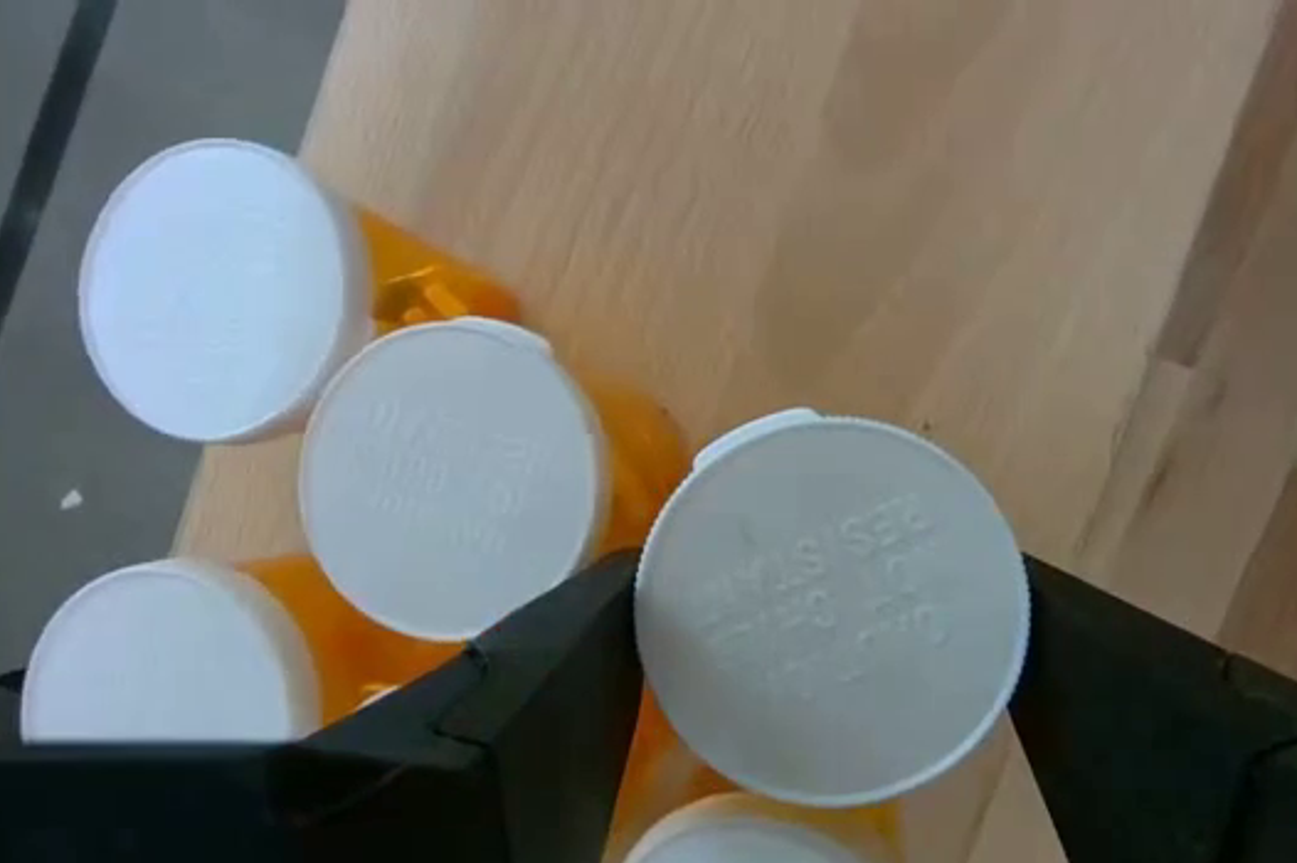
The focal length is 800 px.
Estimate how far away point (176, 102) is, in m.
1.217
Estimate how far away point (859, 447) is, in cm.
8.4
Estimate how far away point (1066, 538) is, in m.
0.161
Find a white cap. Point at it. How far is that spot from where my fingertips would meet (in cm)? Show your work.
Where the fingertips would meet: pixel (836, 589), depth ≈ 11.0 cm
White cap: pixel (223, 279), depth ≈ 11.3 cm
Forward = object depth − fingertip depth = 11.3 − 11.0 = 0.3 cm
Right of the fingertips ≈ -8.7 cm
Down from the fingertips ≈ -4.3 cm
Distance = √(forward² + right² + down²) = √(0.3² + (-8.7)² + (-4.3)²) = 9.7 cm
